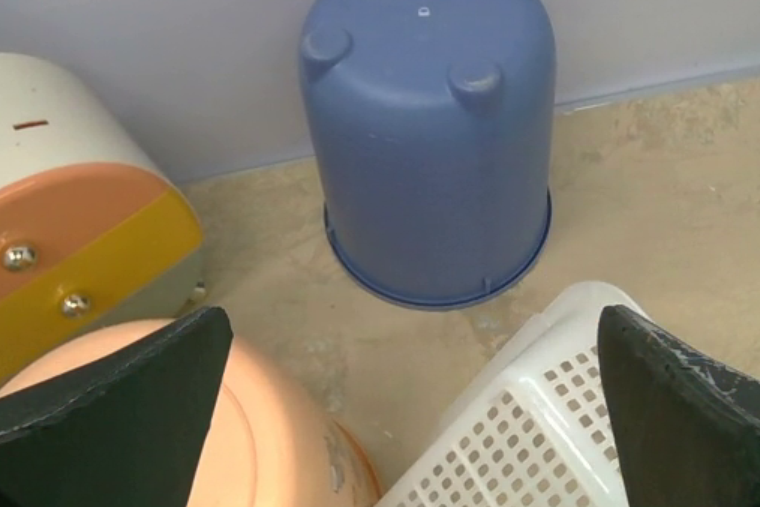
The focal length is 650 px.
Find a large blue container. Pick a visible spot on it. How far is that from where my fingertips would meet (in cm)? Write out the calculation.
Where the fingertips would meet: pixel (416, 317), depth ≈ 14.8 cm
Large blue container: pixel (427, 33), depth ≈ 46.5 cm
Forward = object depth − fingertip depth = 46.5 − 14.8 = 31.7 cm
Right of the fingertips ≈ -0.7 cm
Down from the fingertips ≈ -15.2 cm
Distance = √(forward² + right² + down²) = √(31.7² + (-0.7)² + (-15.2)²) = 35.2 cm
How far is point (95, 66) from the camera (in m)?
0.60
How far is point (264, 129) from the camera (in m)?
0.71
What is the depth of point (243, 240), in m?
0.69
